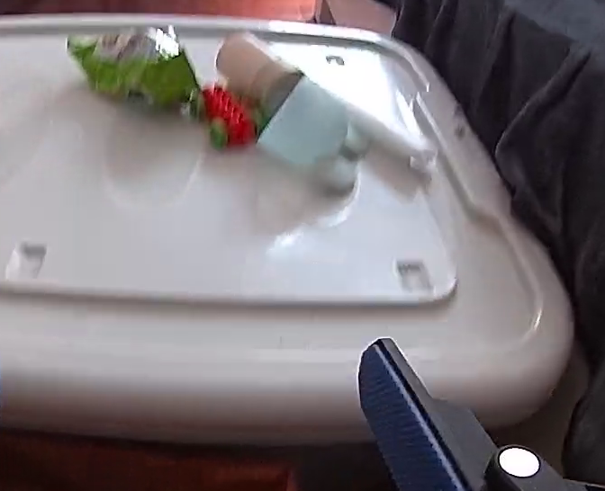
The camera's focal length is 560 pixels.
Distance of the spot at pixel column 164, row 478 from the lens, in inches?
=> 10.8 inches.
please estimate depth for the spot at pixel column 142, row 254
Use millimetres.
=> 309 millimetres.
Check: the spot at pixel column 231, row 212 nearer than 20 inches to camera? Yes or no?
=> Yes.
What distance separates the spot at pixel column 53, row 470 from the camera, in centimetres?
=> 27.2 centimetres.
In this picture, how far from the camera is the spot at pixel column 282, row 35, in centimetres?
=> 55.7 centimetres.
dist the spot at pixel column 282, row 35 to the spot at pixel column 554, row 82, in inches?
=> 12.1 inches.
